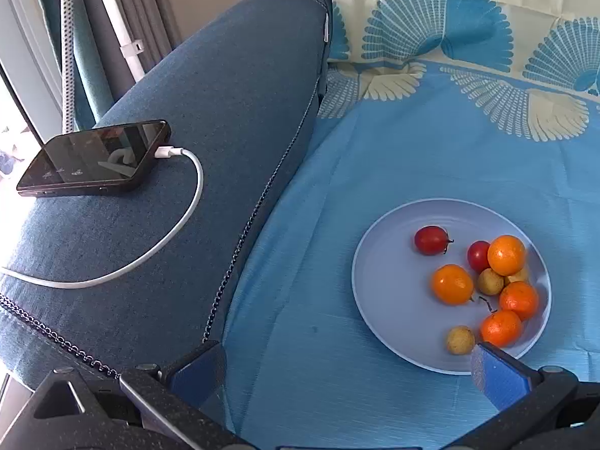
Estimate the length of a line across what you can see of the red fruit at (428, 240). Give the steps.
Real size ≈ 3.7 cm
Endpoints: (414, 240), (450, 240)
Size in the image = 450 − 414 = 36 px
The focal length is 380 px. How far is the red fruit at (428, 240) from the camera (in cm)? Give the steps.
Distance from the camera = focal length × real size / size in the image = 380 × 3.7 / 36 = 39.1 cm
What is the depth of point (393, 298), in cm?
34.5
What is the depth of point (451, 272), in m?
0.330
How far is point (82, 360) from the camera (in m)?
0.184
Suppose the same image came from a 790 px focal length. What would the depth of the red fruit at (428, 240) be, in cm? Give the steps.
Distance from the camera = focal length × real size / size in the image = 790 × 3.7 / 36 = 81.2 cm
